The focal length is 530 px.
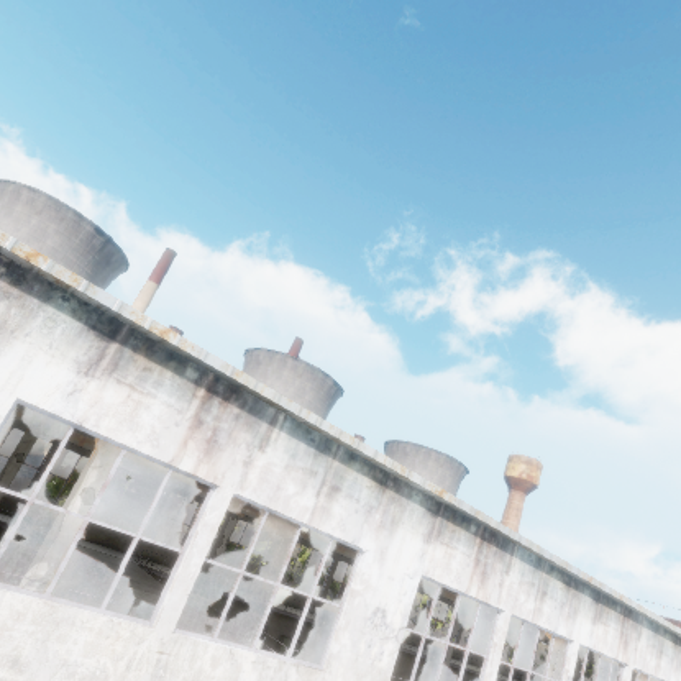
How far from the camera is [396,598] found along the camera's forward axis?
1227 cm

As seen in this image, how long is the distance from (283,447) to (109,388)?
3.63 m

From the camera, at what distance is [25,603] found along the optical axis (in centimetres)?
793

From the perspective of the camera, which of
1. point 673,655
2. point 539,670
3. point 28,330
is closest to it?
point 28,330

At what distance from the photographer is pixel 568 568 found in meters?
16.0

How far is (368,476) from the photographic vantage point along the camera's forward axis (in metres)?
12.2

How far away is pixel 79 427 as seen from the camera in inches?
348

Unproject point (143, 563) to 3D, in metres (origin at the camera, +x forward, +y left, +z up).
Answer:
(24.52, 9.32, -10.72)

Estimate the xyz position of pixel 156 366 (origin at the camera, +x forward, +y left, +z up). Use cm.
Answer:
(957, 331, -53)

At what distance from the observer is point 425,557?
42.6 feet

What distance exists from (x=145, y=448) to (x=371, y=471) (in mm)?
5287

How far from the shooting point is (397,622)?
40.1ft

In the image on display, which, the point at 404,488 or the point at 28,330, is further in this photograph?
the point at 404,488

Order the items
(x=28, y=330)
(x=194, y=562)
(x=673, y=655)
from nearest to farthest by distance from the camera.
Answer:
(x=28, y=330) → (x=194, y=562) → (x=673, y=655)

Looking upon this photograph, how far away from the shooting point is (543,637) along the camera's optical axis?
132 feet

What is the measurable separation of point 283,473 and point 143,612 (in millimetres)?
7404

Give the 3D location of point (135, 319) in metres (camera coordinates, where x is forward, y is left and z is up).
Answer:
(9.03, 3.47, 0.31)

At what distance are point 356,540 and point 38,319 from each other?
7871 millimetres

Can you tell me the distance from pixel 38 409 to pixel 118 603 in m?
8.73

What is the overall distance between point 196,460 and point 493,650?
34.7 ft

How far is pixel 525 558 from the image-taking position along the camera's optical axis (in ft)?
50.6

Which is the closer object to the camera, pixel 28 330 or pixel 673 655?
pixel 28 330

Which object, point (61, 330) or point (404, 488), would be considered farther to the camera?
point (404, 488)
